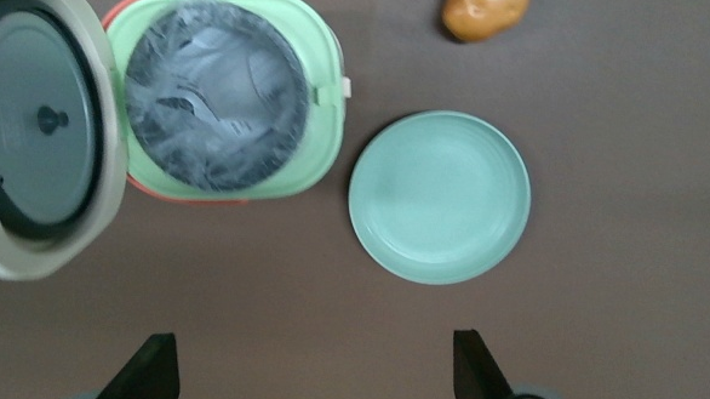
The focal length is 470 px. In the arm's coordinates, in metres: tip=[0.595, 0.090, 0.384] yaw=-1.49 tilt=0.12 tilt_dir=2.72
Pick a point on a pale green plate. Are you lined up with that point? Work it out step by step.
Pale green plate: at (439, 186)
Where the gripper would land: (362, 133)
Gap right in the picture ≈ 0.086 m
Gap up in the picture ≈ -0.061 m
Picture right, in the arm's axes = (cos(yaw), sin(yaw)) = (cos(-1.49), sin(-1.49)) = (0.081, -0.997)
Picture up, in the arm's axes = (-sin(yaw), cos(yaw)) = (0.997, 0.081)
Move = gap right × picture right + gap up × picture up = 0.086 × (0.081, -0.997) + (-0.061) × (0.997, 0.081) = (-0.054, -0.091) m
New position = tip + move = (0.595, 0.090) + (-0.054, -0.091) = (0.541, -0.001) m
Length of the move = √((-0.054)² + (-0.091)²) = 0.106 m
Lined up (within 0.02 m)? 0.106 ≥ 0.02, so no
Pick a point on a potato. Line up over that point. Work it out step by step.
Potato: at (487, 0)
Where the gripper would land: (362, 133)
Gap right in the picture ≈ 0.121 m
Gap up in the picture ≈ 0.133 m
Picture right, in the arm's axes = (cos(yaw), sin(yaw)) = (cos(-1.49), sin(-1.49)) = (0.081, -0.997)
Picture up, in the arm's axes = (-sin(yaw), cos(yaw)) = (0.997, 0.081)
Move = gap right × picture right + gap up × picture up = 0.121 × (0.081, -0.997) + 0.133 × (0.997, 0.081) = (0.142, -0.110) m
New position = tip + move = (0.595, 0.090) + (0.142, -0.110) = (0.737, -0.020) m
Length of the move = √(0.142² + (-0.110)²) = 0.180 m
Lined up already (within 0.02 m)? 0.180 ≥ 0.02, so no
